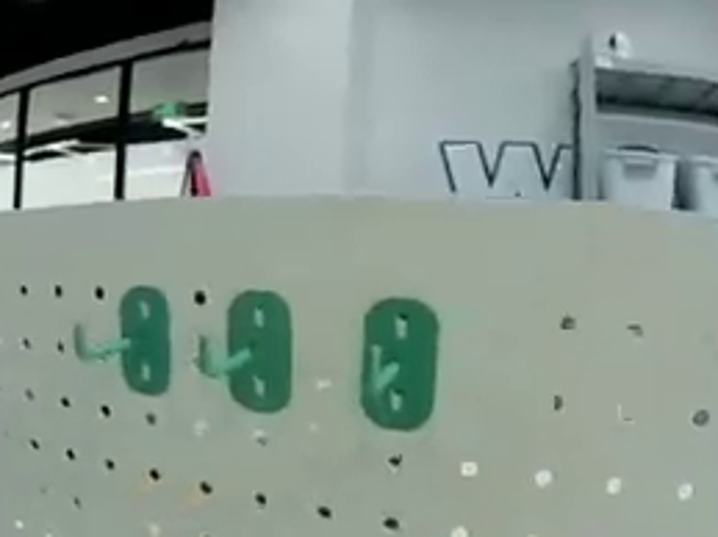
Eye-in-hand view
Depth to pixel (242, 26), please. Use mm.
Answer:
I'd estimate 2608 mm.
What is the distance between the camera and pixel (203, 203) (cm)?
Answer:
Approximately 21.2 cm.
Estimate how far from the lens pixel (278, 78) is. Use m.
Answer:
Looks like 2.559 m.
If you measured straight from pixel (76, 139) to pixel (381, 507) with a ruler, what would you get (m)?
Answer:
Best guess: 4.273 m.
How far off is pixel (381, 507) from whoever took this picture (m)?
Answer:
Looks like 0.195 m.
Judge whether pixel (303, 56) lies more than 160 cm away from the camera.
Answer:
Yes.
